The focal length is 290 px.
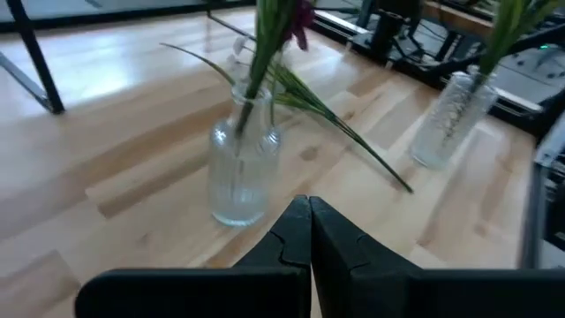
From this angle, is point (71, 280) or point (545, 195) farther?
point (545, 195)

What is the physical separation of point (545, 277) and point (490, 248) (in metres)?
0.348

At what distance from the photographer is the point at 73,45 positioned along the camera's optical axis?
44.8 centimetres

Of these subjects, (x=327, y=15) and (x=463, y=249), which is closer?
(x=463, y=249)

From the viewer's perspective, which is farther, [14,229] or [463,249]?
[463,249]

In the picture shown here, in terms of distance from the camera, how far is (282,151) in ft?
1.184

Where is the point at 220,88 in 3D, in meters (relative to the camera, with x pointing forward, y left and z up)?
(0.439, 0.099, 0.111)

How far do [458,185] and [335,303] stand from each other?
0.384 m

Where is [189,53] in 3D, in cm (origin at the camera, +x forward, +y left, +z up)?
(50.3, 16.8, 19.1)

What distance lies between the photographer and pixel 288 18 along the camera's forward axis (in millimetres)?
161

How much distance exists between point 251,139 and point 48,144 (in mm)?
237

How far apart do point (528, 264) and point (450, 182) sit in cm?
12.1

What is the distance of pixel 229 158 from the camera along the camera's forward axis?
21.8 cm

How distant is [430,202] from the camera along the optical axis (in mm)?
346

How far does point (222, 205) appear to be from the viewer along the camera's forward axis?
0.254 meters

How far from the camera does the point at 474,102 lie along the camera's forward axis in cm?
34.6

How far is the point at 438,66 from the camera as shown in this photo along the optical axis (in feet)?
1.942

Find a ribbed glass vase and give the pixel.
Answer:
[238, 168]
